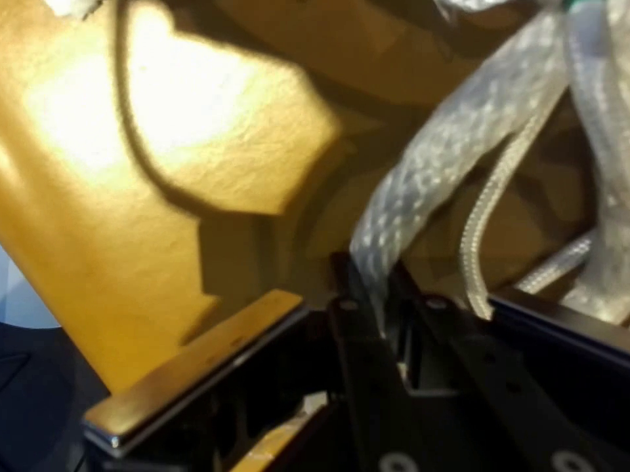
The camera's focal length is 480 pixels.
How far does the spot at pixel (71, 408) sit from the glossy leather-like chair at (127, 263)? Report lengths in millimetres. Just the number. Answer: 1315
Tell me the distance between the camera and the glossy leather-like chair at (127, 263). Report lengths in millimetres. Just the number. Answer: 175
Estimate the real-world distance between the spot at pixel (441, 269) and the spot at pixel (504, 412). Report lengths in millimetres. Just the number. Answer: 88
The spot at pixel (504, 412): less than 40 mm from camera? Answer: No.
